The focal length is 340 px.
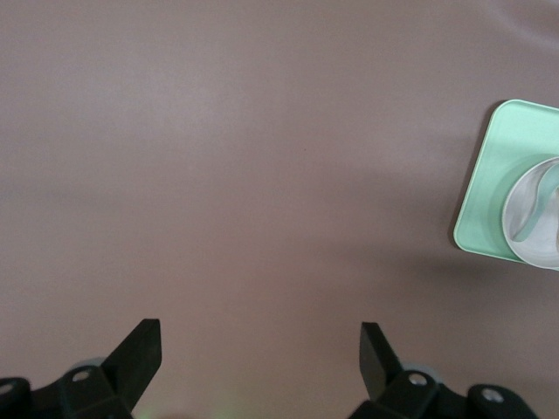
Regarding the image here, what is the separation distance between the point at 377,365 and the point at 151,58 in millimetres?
583

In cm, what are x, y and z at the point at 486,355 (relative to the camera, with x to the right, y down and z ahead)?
(39.8, 27.7, 65.2)

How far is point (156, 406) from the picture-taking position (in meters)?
0.68

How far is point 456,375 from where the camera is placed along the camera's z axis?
660mm

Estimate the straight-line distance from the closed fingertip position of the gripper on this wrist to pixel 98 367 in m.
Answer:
0.07

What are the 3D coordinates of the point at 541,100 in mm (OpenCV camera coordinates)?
(434, -189, 563)

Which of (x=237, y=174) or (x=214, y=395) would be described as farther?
(x=214, y=395)

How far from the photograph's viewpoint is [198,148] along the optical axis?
578 millimetres

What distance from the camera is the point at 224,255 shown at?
2.013 feet

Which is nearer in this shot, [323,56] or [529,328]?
[323,56]

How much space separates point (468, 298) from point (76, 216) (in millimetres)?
735

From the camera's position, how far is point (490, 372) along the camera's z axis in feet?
2.16

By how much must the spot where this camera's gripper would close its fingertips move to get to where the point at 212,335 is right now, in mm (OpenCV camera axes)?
(-122, 171, 480)

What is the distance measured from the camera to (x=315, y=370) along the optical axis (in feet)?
2.16

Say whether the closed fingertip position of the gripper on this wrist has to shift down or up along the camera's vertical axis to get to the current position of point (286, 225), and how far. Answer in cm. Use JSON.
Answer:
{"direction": "up", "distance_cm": 4.0}

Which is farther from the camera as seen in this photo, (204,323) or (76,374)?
(204,323)

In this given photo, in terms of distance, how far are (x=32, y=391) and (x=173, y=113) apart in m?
0.52

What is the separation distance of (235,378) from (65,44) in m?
0.66

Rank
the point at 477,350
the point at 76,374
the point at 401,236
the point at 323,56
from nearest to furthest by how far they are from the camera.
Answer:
the point at 76,374, the point at 323,56, the point at 401,236, the point at 477,350

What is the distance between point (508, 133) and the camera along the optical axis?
0.57m

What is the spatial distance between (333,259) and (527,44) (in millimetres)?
478

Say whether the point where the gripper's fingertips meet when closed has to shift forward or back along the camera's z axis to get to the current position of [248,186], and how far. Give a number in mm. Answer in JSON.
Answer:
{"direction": "forward", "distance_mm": 425}

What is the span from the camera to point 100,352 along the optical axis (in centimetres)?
65.2

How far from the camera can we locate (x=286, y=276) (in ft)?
2.04

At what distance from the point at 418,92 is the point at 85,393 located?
601 mm

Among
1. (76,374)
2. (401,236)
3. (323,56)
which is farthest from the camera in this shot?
(401,236)

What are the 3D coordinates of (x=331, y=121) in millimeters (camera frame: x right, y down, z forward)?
(83, -154, 569)
